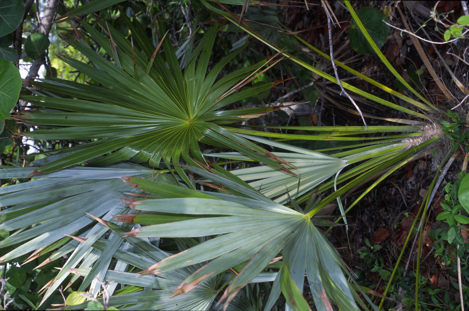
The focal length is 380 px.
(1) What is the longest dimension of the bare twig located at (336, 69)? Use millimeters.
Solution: About 314 mm.
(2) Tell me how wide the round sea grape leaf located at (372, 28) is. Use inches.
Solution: About 5.4 in.
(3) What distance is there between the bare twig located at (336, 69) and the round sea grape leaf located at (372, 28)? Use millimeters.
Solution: About 465 mm.
